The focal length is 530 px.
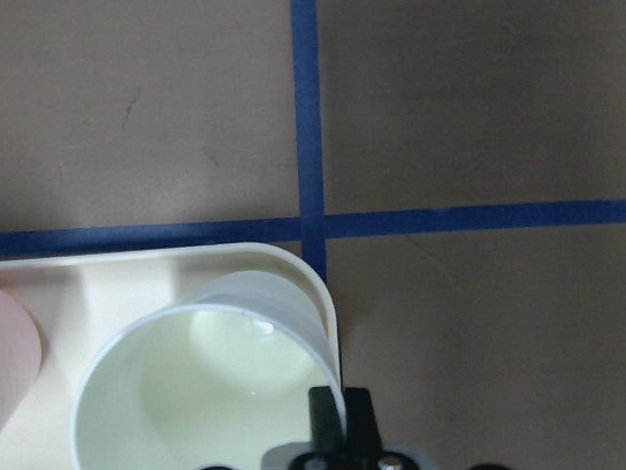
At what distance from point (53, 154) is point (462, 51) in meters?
0.165

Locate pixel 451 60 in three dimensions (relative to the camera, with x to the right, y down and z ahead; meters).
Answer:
(0.054, -0.068, 0.208)

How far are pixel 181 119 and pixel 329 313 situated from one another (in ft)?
0.316

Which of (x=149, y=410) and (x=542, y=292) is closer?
(x=149, y=410)

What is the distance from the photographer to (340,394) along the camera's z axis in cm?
14.5

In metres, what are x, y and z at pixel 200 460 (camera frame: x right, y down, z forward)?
(-0.042, 0.084, 0.199)

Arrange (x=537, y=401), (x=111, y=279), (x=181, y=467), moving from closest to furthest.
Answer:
1. (x=181, y=467)
2. (x=111, y=279)
3. (x=537, y=401)

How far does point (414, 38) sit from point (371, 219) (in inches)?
2.84

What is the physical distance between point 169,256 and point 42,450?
0.343ft

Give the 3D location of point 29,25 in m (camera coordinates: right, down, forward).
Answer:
(-0.107, -0.079, 0.199)

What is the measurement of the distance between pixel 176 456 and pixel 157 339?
43 mm

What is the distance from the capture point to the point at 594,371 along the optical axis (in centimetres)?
23.5

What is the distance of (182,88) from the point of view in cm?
20.5

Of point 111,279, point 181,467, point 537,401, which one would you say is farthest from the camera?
point 537,401

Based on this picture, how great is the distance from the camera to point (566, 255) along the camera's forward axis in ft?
0.736

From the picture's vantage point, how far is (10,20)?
0.198 m

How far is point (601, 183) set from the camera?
21.9cm

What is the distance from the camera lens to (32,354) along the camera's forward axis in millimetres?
209

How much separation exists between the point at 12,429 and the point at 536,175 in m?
0.245

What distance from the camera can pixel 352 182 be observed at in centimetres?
21.5

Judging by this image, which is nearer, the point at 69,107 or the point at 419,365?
the point at 69,107

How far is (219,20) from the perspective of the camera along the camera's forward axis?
0.660 feet

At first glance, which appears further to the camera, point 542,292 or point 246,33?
point 542,292
